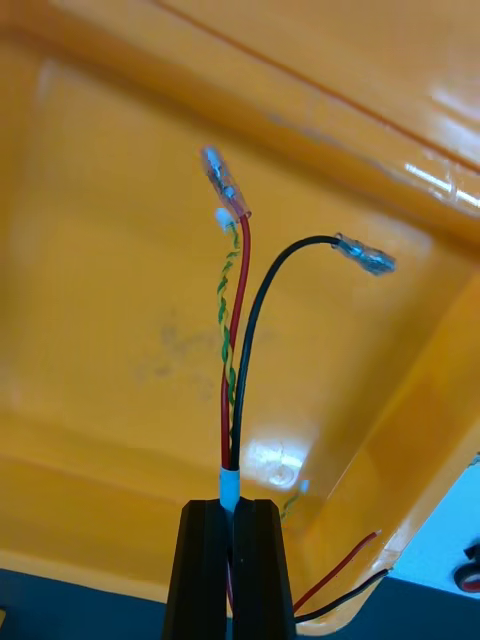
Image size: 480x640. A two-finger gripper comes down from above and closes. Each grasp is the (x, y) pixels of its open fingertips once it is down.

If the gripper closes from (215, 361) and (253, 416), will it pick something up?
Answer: Yes

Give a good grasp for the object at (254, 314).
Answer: [[208, 362], [264, 374]]

